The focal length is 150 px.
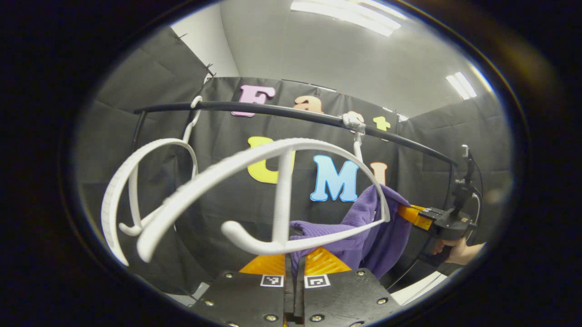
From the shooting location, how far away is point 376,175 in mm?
969

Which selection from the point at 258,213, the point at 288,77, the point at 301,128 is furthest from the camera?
the point at 288,77

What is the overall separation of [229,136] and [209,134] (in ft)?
0.46

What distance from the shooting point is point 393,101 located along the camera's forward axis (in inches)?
80.45

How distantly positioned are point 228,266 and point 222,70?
2523mm

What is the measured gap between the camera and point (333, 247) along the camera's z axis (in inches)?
5.12

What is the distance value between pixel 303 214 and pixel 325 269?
2.478 ft

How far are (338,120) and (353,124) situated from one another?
0.02 metres

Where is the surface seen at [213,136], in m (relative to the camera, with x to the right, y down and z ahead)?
(-0.511, -0.223, 0.845)

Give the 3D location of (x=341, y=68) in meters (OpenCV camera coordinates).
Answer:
(0.790, -1.734, 1.683)

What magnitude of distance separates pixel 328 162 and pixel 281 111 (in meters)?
0.75

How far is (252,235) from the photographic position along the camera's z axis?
0.73m

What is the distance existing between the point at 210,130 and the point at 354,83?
242.9cm

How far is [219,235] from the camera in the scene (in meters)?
0.70

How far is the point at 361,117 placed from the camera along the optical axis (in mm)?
1058

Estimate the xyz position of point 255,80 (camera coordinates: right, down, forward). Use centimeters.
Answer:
(-28.1, -78.1, 95.4)

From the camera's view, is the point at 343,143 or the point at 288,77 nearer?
the point at 343,143

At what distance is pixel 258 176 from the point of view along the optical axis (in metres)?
0.83

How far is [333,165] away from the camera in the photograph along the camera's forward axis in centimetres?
90.1

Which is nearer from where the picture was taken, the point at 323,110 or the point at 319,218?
the point at 319,218

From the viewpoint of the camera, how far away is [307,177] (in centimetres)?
85.4

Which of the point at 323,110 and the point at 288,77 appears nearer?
the point at 323,110

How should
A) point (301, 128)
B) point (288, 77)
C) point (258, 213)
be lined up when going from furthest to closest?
point (288, 77) > point (301, 128) > point (258, 213)
